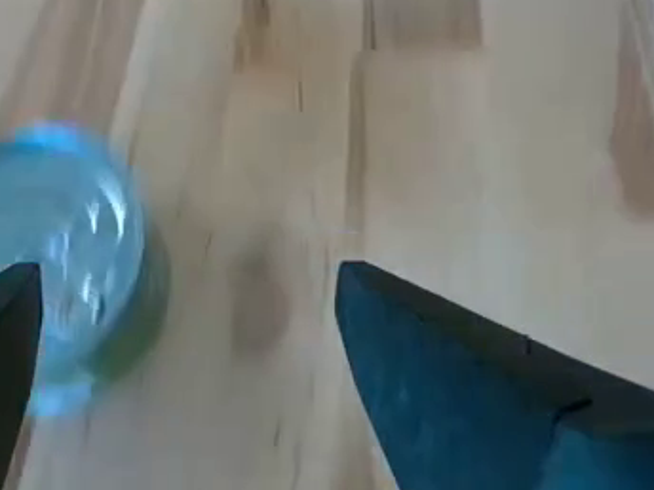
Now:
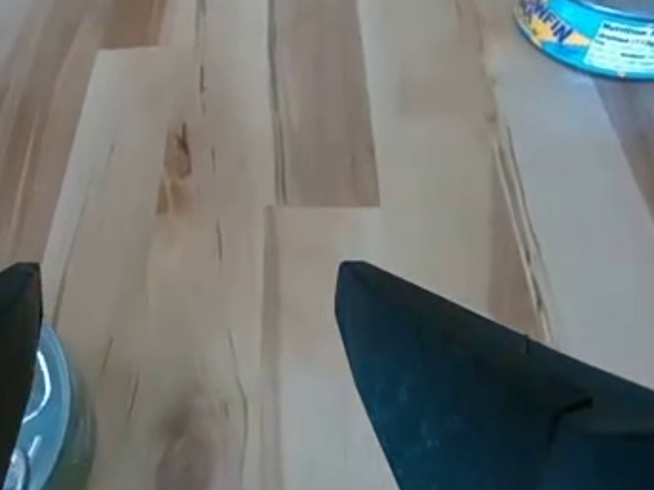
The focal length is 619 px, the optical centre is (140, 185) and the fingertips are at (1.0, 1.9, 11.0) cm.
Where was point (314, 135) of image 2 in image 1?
out of view
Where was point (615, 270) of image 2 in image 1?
out of view
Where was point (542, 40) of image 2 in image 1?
out of view
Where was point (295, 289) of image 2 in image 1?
[383, 142]
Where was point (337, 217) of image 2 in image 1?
[434, 61]
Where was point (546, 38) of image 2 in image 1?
out of view
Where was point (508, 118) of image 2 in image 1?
out of view
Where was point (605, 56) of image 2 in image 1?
out of view
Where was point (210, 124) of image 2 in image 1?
out of view
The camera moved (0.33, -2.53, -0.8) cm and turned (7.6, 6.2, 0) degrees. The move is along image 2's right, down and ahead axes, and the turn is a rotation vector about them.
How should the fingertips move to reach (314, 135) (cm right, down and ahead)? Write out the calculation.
Match in image 1: out of view, so can't triangulate
Depth ≈ 26.4 cm
Right of the camera = (x - centre x) × depth / focal length = (314 - 140) × 26.4 / 619 = 7.4 cm
Down from the camera = (y - centre y) × depth / focal length = (135 - 185) × 26.4 / 619 = -2.1 cm
From the fingertips = (right, down, depth) - fingertips = (7.4, -2.1, 26.4) - (1.0, 1.9, 11.0) = (6.4, -4.0, 15.4) cm
If I closed now, would that point be between the fingertips? no
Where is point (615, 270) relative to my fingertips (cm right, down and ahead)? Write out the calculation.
Match in image 1: out of view, so can't triangulate
Depth ≈ 20.3 cm
Right of the camera ≈ 15.8 cm
Down from the camera ≈ 2.8 cm
From the fingertips = (right, down, depth) - fingertips = (15.8, 2.8, 20.3) - (1.0, 1.9, 11.0) = (14.8, 0.9, 9.3) cm
If I closed now, would that point be between the fingertips? no
